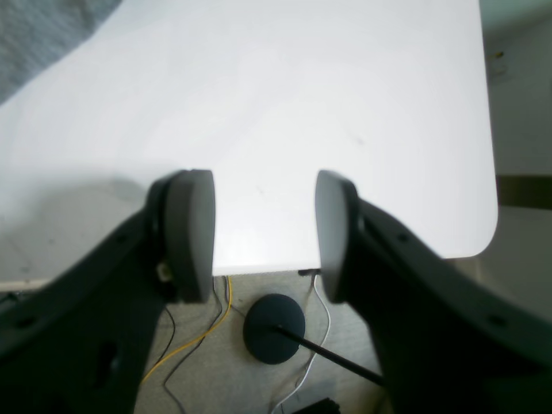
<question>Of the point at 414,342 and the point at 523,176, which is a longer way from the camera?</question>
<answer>point at 523,176</answer>
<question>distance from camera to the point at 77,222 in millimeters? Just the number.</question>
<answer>137</answer>
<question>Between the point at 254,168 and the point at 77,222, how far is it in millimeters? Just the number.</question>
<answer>93</answer>
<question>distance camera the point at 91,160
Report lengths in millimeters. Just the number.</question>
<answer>141</answer>
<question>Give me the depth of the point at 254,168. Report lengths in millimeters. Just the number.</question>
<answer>182</answer>
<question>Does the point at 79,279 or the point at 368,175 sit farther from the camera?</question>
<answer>point at 368,175</answer>
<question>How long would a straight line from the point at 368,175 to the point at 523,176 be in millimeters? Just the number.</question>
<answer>479</answer>
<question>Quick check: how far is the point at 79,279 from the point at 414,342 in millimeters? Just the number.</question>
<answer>72</answer>
